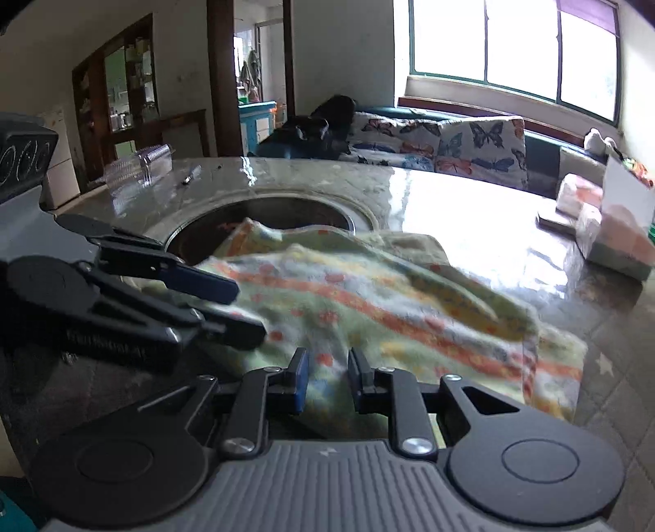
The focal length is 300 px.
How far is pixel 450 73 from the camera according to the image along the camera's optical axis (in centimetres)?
207.4

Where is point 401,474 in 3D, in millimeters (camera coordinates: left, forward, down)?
(-14, 47, 35)

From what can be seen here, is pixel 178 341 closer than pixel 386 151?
Yes

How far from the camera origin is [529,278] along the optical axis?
0.264 metres

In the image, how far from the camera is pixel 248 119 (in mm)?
3035

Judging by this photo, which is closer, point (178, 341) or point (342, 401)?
point (178, 341)

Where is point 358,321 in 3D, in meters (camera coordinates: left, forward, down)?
(-0.019, 0.186, 0.023)

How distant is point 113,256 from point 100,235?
0.021 metres

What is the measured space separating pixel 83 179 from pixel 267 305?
16.162ft

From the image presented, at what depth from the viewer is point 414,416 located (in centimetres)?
6.7

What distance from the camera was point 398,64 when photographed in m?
1.776

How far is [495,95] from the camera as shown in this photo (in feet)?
6.262

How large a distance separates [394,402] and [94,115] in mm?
5018

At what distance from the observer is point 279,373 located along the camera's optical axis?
0.100 metres

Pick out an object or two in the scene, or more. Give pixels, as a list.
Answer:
- clear container [139,165]

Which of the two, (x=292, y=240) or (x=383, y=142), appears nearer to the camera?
(x=292, y=240)

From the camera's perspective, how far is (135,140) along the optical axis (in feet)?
7.011

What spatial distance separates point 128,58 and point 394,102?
3.217 m
